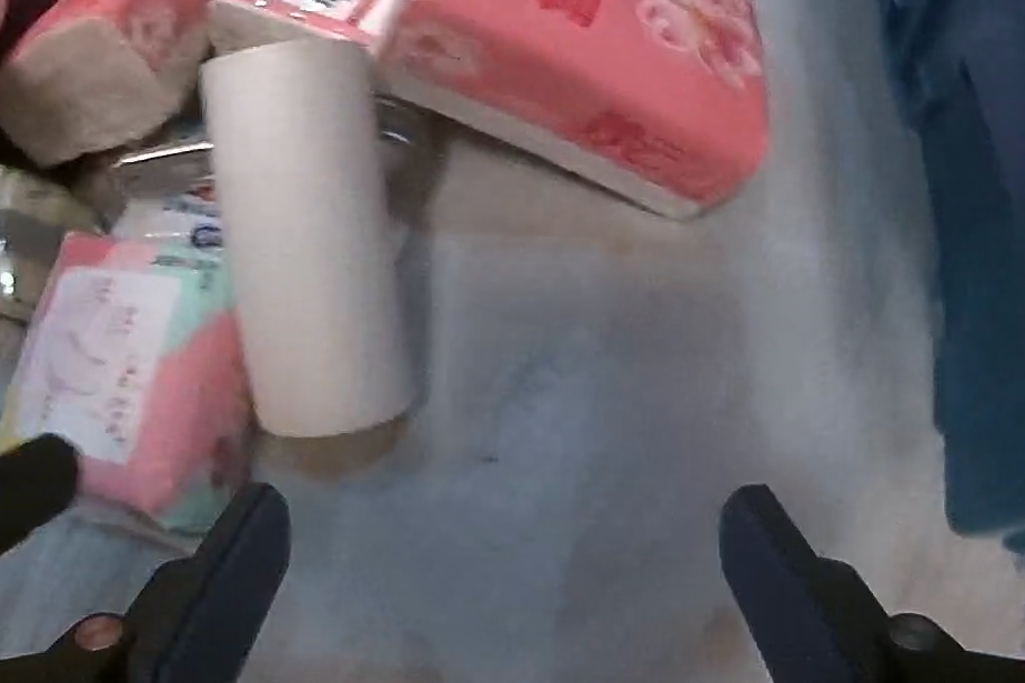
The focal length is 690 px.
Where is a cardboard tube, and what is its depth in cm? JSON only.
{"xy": [292, 112], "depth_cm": 15.3}
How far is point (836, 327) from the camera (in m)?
0.208
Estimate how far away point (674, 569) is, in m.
0.179
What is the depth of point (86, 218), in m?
0.224
